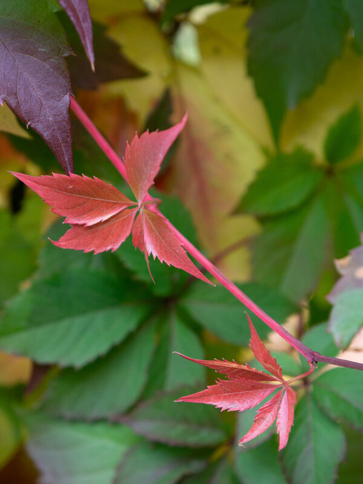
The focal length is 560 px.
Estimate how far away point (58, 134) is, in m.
0.16
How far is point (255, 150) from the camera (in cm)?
31.1
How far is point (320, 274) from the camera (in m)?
0.27
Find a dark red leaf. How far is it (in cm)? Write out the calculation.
Location: (78, 197)
Endpoints: (10, 172), (135, 204)
Size in pixels = √((135 − 10)² + (204 − 172)²) = 129 px
Real size ≈ 3.6 cm
Distance from the camera = focal length × real size / size in pixels = 560 × 3.6 / 129 = 15.6 cm
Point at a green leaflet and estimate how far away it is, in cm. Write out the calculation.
Location: (233, 310)
Endpoints: (179, 306), (293, 311)
Size in pixels = √((293 − 179)² + (311 − 306)²) = 114 px
Real size ≈ 5.1 cm
Distance from the camera = focal length × real size / size in pixels = 560 × 5.1 / 114 = 25.1 cm
